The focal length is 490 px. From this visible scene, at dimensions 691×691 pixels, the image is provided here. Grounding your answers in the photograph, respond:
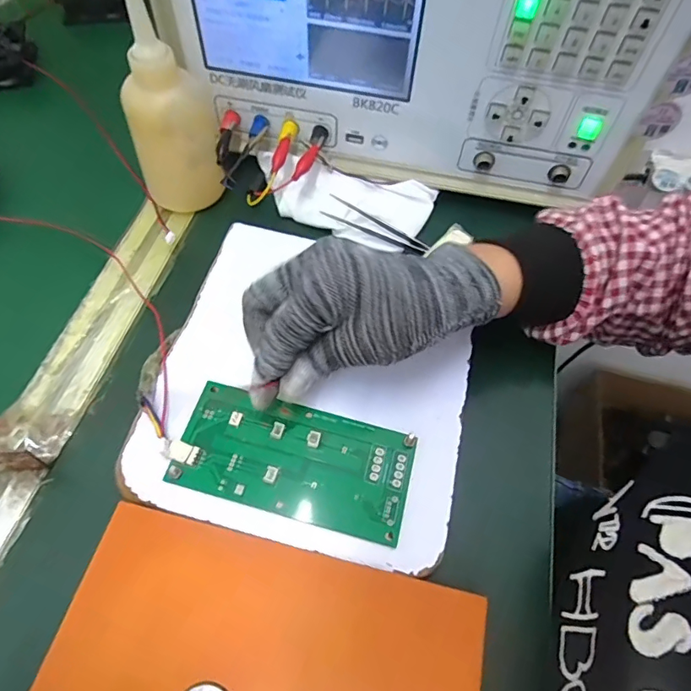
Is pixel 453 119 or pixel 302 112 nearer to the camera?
pixel 302 112

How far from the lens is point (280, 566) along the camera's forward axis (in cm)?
25.6

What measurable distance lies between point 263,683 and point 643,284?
31.0 centimetres

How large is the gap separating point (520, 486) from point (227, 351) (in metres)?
0.208

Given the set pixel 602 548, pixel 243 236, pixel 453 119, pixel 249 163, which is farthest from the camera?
pixel 453 119

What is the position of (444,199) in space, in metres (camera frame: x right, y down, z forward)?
(0.084, -0.123, 0.411)

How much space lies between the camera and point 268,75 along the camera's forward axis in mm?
367

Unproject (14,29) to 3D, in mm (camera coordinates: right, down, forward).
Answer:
(-341, -326, 501)

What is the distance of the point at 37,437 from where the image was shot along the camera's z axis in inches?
11.65

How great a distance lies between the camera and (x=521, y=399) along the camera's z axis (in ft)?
1.164

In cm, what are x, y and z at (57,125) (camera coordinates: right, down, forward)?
(-28.5, -21.8, 48.2)

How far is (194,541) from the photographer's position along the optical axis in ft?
0.846

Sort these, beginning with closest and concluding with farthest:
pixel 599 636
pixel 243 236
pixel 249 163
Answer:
pixel 599 636 < pixel 243 236 < pixel 249 163

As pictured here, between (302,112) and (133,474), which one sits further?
(302,112)

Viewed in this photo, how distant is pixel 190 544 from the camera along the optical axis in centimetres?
25.7

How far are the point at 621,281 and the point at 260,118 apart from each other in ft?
0.958

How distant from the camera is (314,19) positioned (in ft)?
1.075

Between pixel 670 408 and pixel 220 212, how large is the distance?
3.008 ft

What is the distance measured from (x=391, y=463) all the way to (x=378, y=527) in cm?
3.7

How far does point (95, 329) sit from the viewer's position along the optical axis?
343 millimetres

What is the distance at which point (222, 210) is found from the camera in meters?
0.402

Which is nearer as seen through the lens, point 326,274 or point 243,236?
point 326,274

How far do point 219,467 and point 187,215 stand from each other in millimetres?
223
